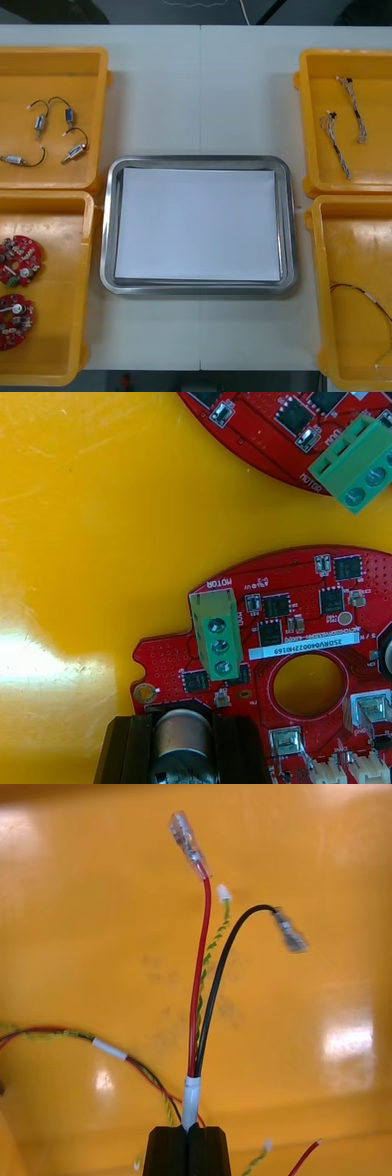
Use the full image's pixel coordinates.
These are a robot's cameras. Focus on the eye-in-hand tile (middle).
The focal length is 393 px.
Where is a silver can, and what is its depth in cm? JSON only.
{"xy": [183, 766], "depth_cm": 8.9}
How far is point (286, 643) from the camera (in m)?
0.100
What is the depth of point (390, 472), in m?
0.071
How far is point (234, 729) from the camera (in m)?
0.095
